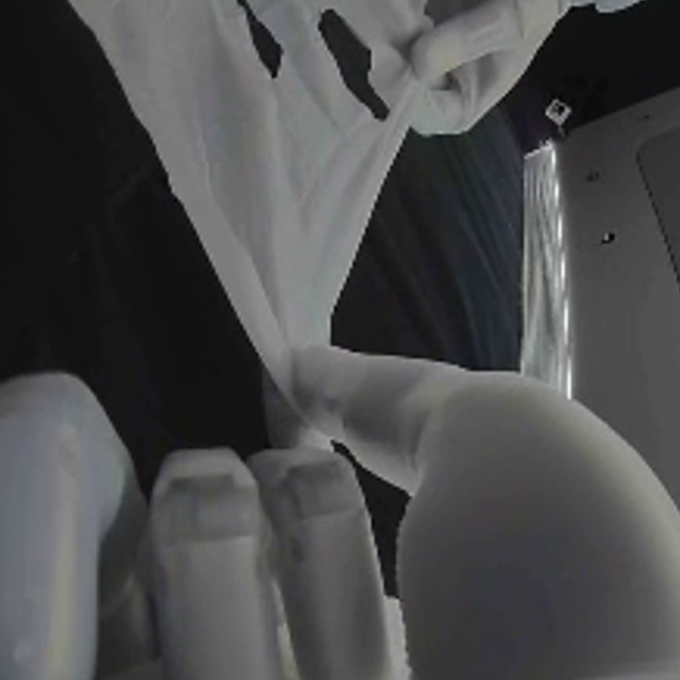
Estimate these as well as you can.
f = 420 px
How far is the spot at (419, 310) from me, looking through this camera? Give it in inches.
42.0 in

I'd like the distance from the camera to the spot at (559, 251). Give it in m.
1.966 m

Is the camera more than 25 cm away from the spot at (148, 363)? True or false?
True

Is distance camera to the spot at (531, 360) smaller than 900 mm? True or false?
False

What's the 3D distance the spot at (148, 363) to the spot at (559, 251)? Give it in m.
2.036 m

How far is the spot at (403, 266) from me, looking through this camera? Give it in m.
1.045 m

